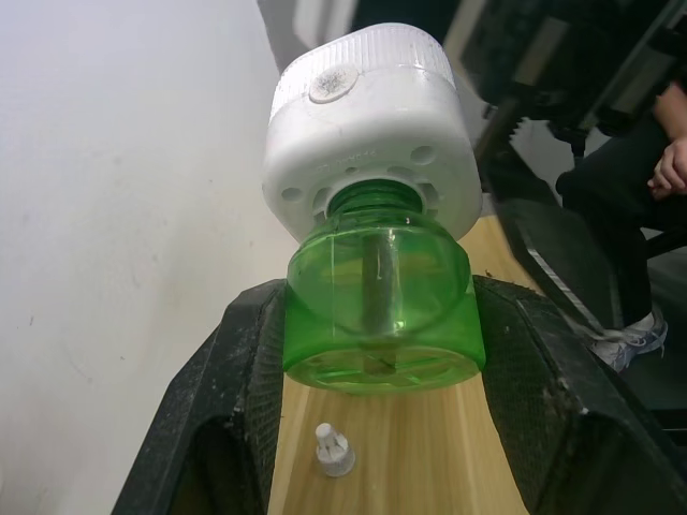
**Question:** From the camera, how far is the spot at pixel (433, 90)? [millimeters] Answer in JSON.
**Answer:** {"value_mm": 91}

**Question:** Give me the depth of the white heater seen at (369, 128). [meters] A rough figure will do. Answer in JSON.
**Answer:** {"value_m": 0.09}

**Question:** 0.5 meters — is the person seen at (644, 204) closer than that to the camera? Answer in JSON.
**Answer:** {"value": false}

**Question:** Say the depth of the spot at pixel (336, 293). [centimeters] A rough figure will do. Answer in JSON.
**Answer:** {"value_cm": 8}

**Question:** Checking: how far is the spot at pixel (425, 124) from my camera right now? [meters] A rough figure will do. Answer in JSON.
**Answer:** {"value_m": 0.09}

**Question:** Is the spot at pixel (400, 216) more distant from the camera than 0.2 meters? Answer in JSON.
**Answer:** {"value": false}

